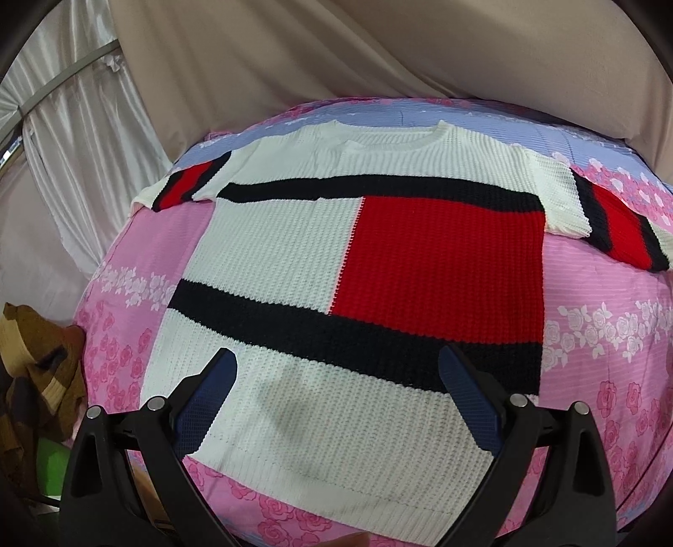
> Estimate the distance between the camera and point (468, 272).
23.1 centimetres
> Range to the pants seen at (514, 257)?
not visible
> Please give distance of point (485, 277) from point (337, 209).
18.8 centimetres
